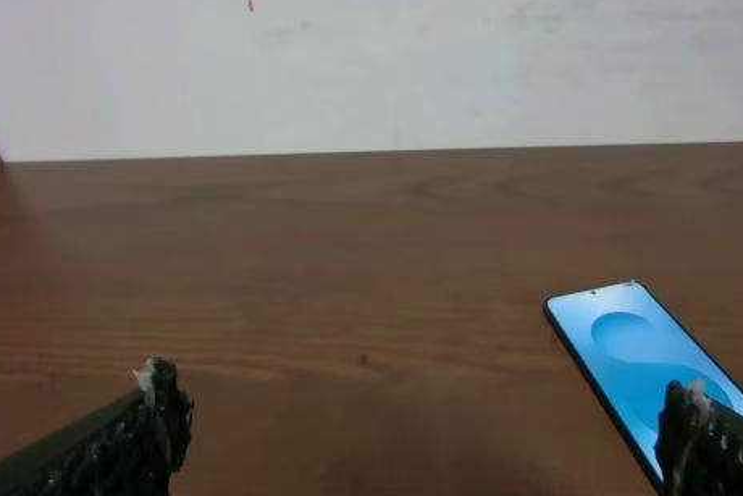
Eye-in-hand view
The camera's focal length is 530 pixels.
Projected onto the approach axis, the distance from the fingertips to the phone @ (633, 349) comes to 19 cm.
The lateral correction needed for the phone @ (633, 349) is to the right.
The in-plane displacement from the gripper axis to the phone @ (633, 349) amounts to 13 cm to the right and 13 cm down.
